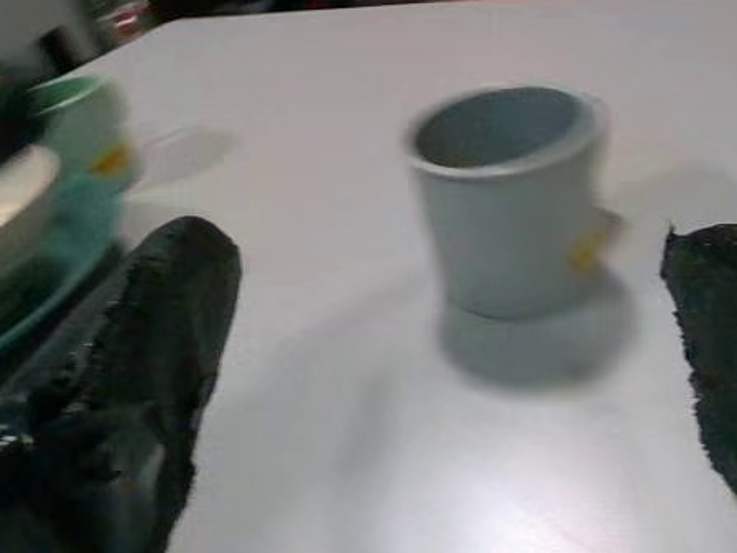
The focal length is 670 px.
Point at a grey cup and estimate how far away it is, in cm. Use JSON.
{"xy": [510, 195], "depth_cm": 25.3}
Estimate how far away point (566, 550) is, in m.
0.21
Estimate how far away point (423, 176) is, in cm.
26.6
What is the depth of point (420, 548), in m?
0.22
